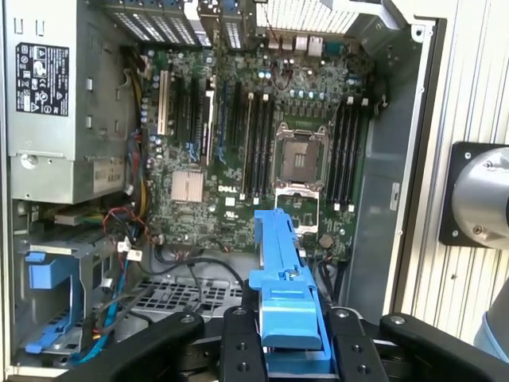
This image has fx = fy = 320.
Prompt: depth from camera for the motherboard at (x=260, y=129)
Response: 45.1cm

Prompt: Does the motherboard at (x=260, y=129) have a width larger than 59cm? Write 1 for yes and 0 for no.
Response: 0

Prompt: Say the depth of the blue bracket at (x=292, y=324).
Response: 10.3cm

